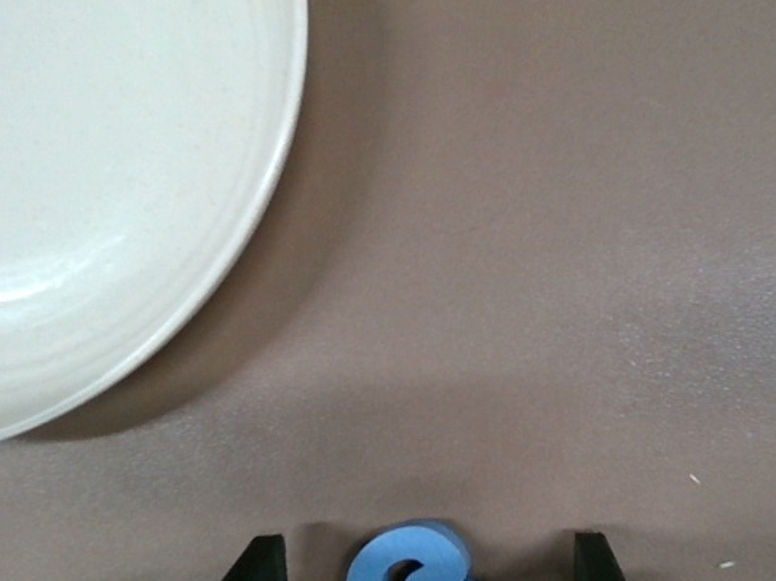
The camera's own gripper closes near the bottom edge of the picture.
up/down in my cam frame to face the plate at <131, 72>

up

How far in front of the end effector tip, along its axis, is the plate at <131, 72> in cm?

3 cm

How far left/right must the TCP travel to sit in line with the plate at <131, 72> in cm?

left: 9 cm

